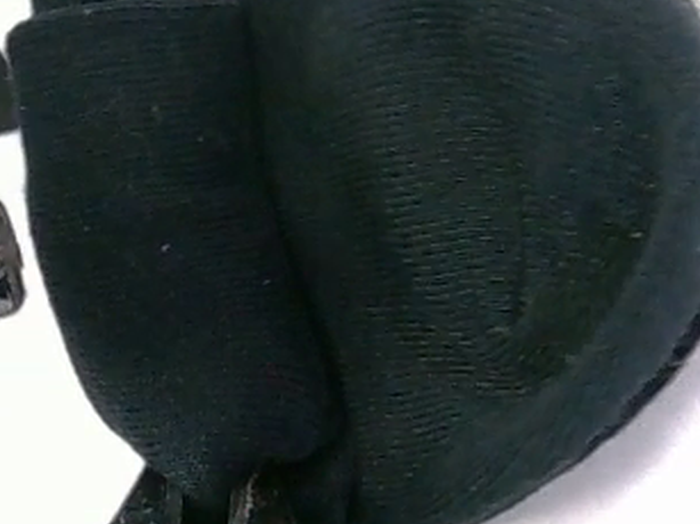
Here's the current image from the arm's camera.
The camera is separated from the spot at (153, 324) by 0.121 meters.
The spot at (495, 115) is at a depth of 0.110 meters.
The real-world distance between the spot at (153, 324) and the spot at (78, 468) is approximately 0.087 meters.
From the look of it, the spot at (495, 174) is 0.111 meters from the camera.
Seen from the camera, the spot at (64, 313) lies at a depth of 0.123 meters.
The spot at (64, 313) lies at a distance from the spot at (404, 488) of about 0.053 meters.
